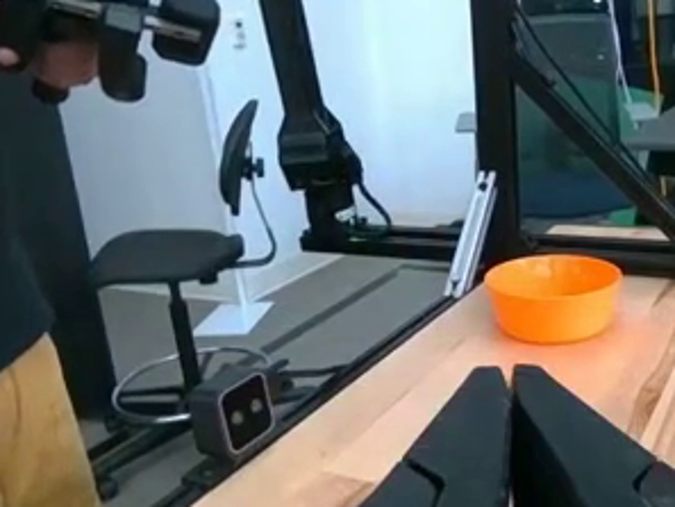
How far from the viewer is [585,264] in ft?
2.165

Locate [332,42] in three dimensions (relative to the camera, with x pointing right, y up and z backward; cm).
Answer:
(-0.6, 91.7, -326.4)

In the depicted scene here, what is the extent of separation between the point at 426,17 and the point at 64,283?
1809 millimetres

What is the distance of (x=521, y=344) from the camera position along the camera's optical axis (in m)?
0.606

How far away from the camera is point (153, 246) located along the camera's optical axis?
2.236 m

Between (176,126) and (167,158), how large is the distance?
129 millimetres

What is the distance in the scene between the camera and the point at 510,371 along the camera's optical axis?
559 millimetres

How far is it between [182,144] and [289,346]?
836 millimetres

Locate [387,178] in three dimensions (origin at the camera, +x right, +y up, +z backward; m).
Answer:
(0.237, 0.335, -3.334)

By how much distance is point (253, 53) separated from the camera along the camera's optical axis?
9.167ft

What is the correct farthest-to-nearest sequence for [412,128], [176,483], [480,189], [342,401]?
[412,128] > [480,189] > [342,401] > [176,483]

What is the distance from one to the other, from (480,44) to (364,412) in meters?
0.433

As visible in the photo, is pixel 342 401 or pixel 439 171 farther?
pixel 439 171

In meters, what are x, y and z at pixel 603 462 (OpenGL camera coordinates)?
(0.026, -0.021, -0.069)

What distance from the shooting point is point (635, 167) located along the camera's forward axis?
740 mm

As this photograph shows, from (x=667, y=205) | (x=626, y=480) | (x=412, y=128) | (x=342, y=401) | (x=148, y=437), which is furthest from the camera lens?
(x=412, y=128)

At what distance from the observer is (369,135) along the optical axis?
331.5 centimetres

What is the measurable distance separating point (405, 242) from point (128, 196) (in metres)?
2.252

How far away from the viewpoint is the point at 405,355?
61.8 centimetres

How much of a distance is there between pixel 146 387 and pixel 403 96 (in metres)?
1.603

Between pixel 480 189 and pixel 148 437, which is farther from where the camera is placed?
pixel 148 437

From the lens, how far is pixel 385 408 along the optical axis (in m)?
0.535
